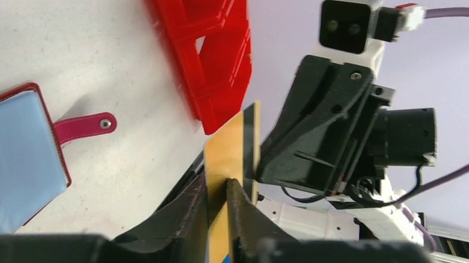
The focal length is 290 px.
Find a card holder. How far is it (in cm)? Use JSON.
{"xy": [5, 175], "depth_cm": 21.3}
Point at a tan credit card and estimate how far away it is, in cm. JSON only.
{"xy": [233, 145], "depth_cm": 14.4}
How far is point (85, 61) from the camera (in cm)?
27.9
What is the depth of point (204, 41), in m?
0.53
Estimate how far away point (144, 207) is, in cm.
45.2
